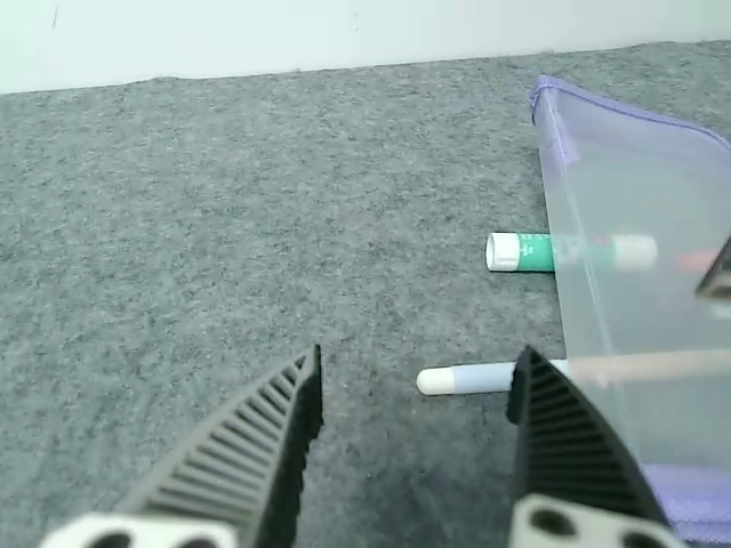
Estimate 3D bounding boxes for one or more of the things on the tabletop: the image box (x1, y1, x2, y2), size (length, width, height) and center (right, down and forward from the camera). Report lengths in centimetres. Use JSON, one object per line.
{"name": "green glue stick", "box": [485, 233, 555, 272], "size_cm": [3.3, 1.5, 1.7], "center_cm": [8.0, -0.9, 27.0]}

